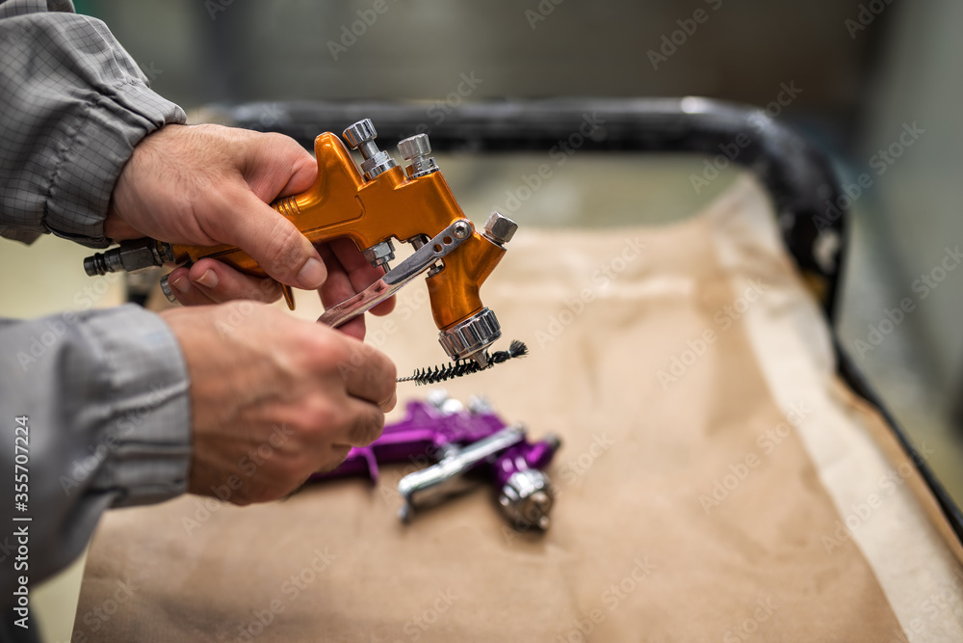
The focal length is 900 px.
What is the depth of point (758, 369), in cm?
56.4
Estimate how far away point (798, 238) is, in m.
0.64
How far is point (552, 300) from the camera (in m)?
0.65
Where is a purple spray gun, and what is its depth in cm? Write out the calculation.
Position in the image: (459, 458)
Opposite edges: (313, 475), (546, 475)
Apparent size = 546 − 313 = 233 px
Physical size ≈ 12.3 cm
Depth = focal length × physical size / apparent size = 900 × 12.3 / 233 = 47.5 cm
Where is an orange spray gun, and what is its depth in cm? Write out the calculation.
Position in the image: (373, 234)
Opposite edges: (88, 257), (500, 257)
Apparent size = 500 − 88 = 412 px
Physical size ≈ 16.7 cm
Depth = focal length × physical size / apparent size = 900 × 16.7 / 412 = 36.5 cm
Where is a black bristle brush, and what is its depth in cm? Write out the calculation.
Position in the image: (465, 365)
Opposite edges: (399, 381), (528, 348)
Apparent size = √((528 − 399)² + (381 − 348)²) = 133 px
Physical size ≈ 5.5 cm
Depth = focal length × physical size / apparent size = 900 × 5.5 / 133 = 37.2 cm
